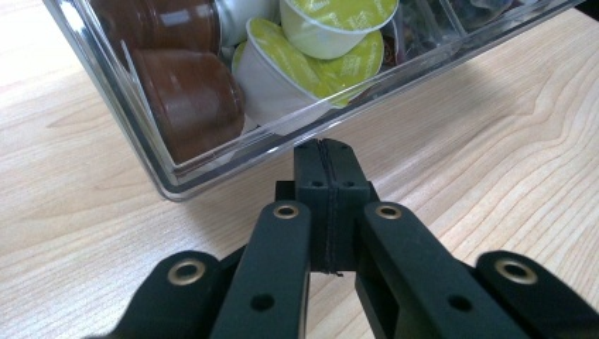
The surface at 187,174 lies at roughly 89 millimeters from the camera.
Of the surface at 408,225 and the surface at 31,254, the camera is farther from the surface at 31,254.
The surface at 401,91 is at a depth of 124 millimeters.
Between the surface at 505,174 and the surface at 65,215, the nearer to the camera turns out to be the surface at 65,215.
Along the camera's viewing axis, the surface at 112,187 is 167 millimeters out.
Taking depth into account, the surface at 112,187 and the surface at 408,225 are 160 millimeters apart.
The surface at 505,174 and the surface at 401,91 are 129 millimeters apart.
